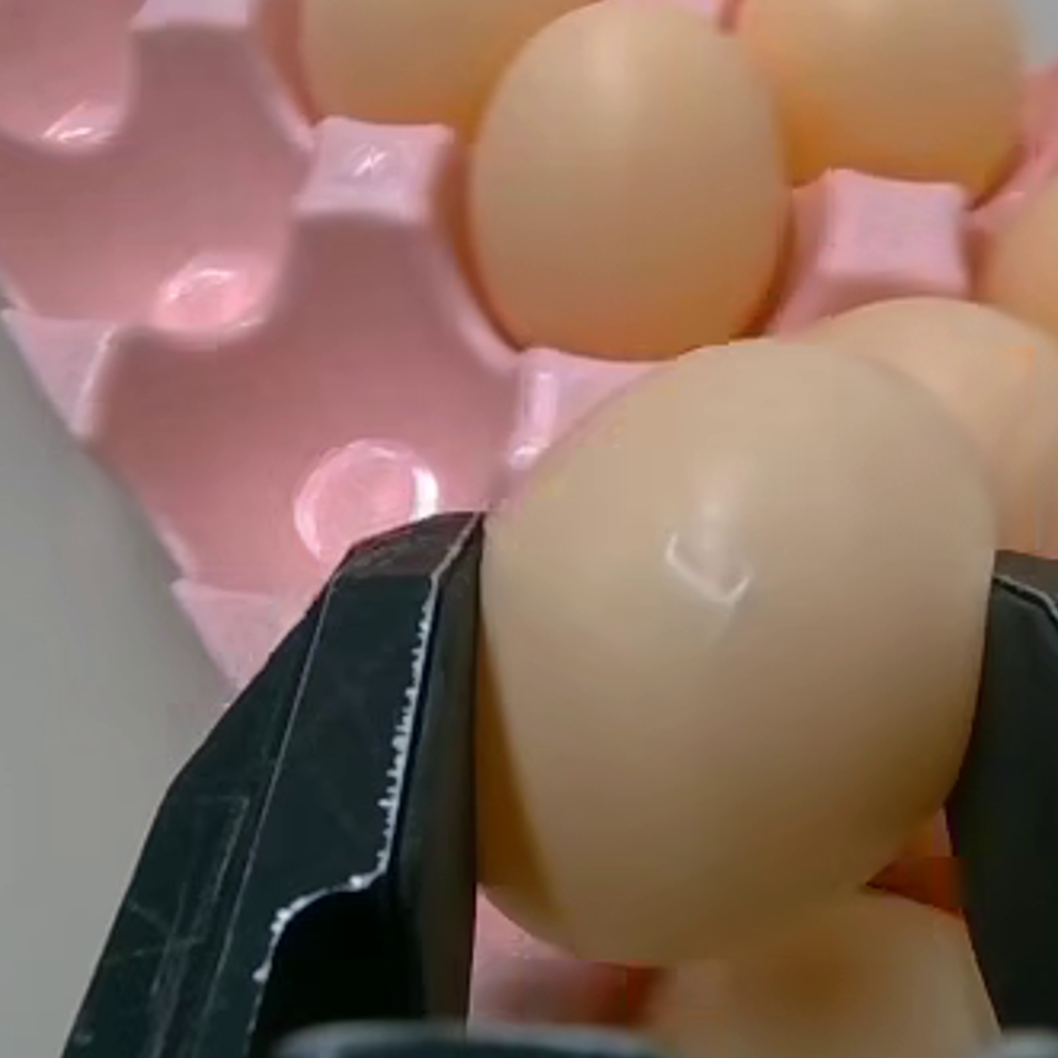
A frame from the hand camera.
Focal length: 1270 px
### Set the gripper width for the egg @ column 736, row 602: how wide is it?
From the image, the width of the egg @ column 736, row 602 is estimated at 33 millimeters.

